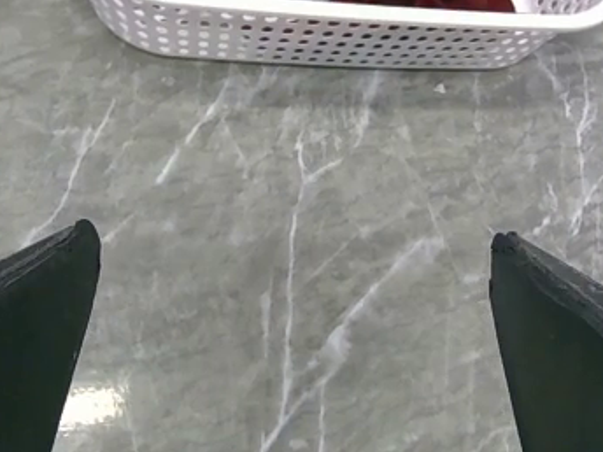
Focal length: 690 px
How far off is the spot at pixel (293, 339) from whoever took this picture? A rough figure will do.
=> Estimated at 37 centimetres.
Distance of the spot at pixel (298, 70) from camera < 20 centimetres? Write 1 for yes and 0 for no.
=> 0
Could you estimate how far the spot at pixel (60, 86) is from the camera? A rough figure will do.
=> Close to 39 centimetres.
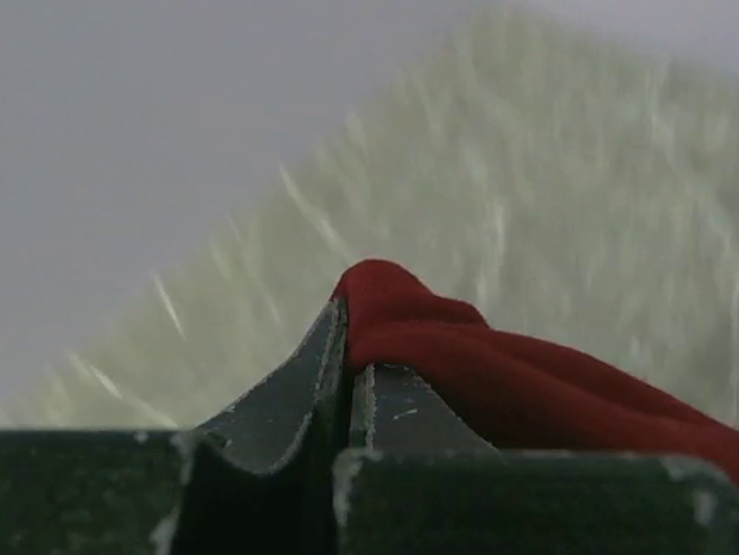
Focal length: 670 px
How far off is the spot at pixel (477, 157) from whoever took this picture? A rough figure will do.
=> Estimated at 64 centimetres.
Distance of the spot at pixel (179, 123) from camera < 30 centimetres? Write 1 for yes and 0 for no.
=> 0
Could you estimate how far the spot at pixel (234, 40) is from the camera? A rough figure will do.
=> Close to 53 centimetres.
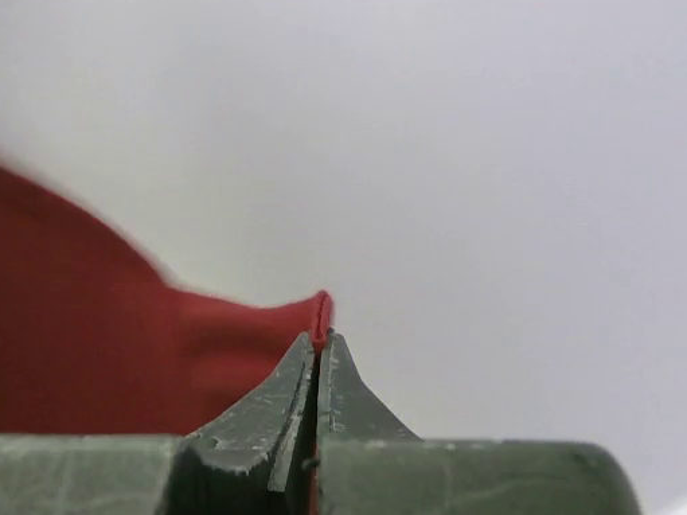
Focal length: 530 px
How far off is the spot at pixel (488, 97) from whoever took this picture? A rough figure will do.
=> Estimated at 50 centimetres.
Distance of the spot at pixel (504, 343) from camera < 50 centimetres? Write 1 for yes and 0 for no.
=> 0
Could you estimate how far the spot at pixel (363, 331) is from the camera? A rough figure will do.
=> Close to 72 centimetres.
